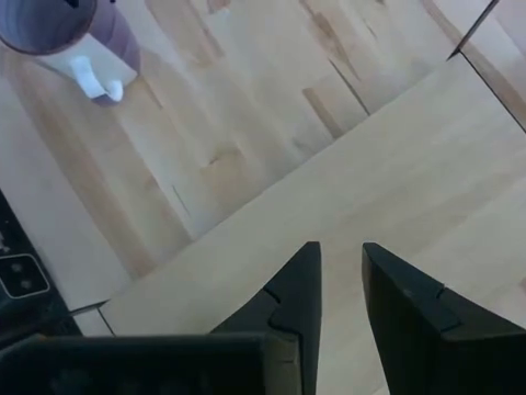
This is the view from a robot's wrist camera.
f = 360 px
Question: To nudge the handle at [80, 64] with the gripper, which way should the gripper head, left or right, from the camera's view?
1: right
2: left
Answer: 2

Question: If the handle were pushed directly away from the centre of the photo, which way would it move in the image, right or left?
1: right
2: left
Answer: 2

